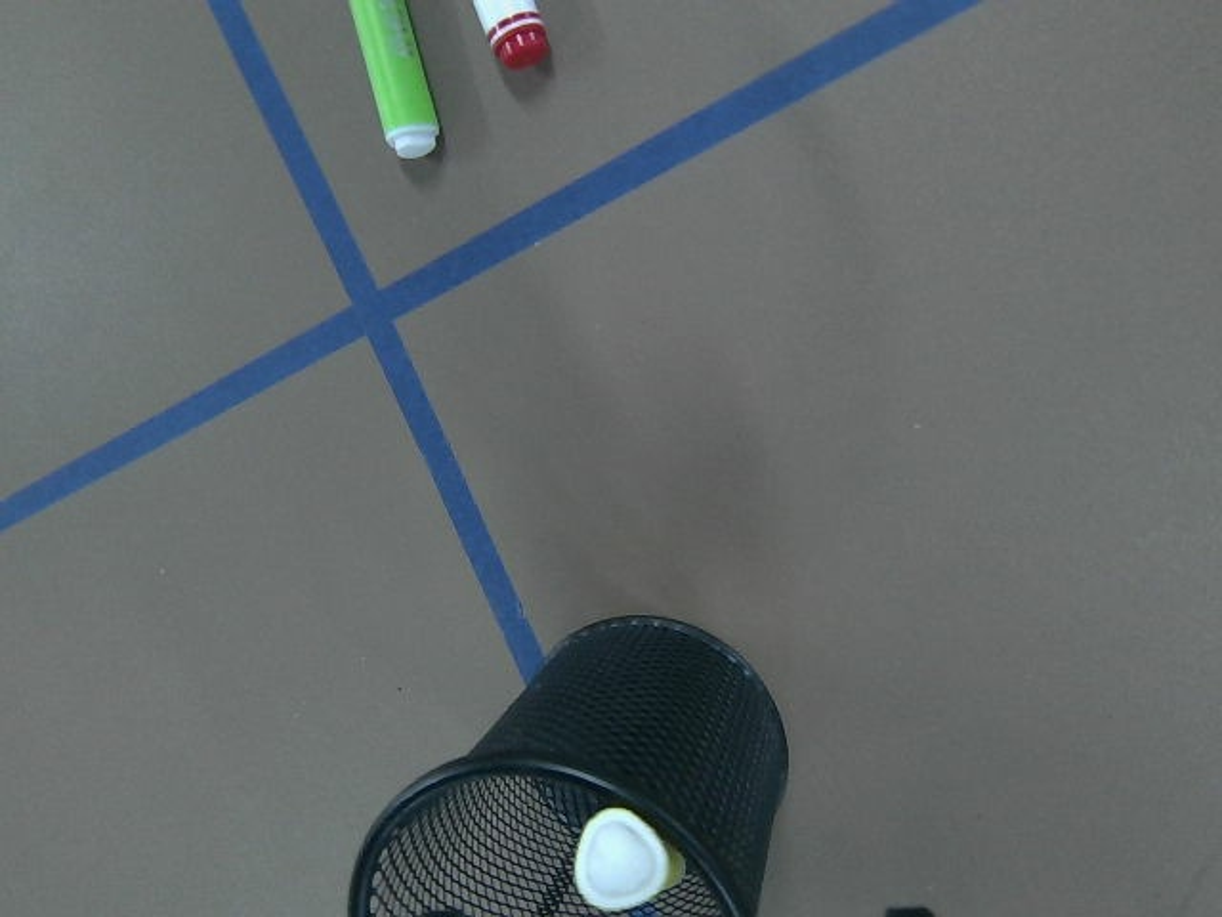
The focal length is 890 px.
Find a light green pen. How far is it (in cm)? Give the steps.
Pixel: (379, 46)
Opposite edges: (372, 82), (423, 68)
Span in pixels = √((423 − 372)² + (82 − 68)²) = 53 px
True span ≈ 1.5 cm
Distance from the camera = focal length × true span ÷ span in pixels = 890 × 1.5 ÷ 53 = 25.2 cm
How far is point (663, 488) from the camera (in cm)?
25.9
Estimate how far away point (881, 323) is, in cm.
23.5
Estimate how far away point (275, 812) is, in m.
0.318
